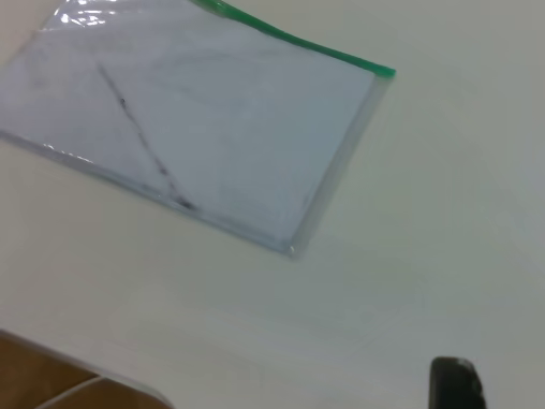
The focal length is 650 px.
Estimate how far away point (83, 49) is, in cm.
62.3
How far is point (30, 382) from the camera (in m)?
1.32
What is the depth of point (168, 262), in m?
0.52
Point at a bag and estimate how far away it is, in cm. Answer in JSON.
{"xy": [203, 121], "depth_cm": 59.2}
